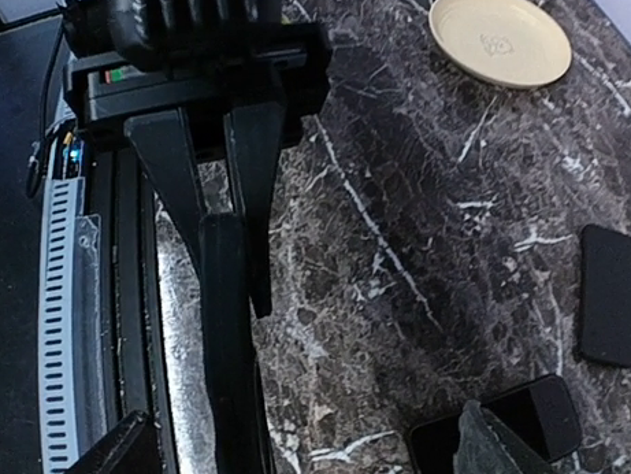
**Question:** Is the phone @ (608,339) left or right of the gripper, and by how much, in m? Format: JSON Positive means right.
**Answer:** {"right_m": 0.283}

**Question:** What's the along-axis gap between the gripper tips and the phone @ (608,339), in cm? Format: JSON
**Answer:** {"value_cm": 21.5}

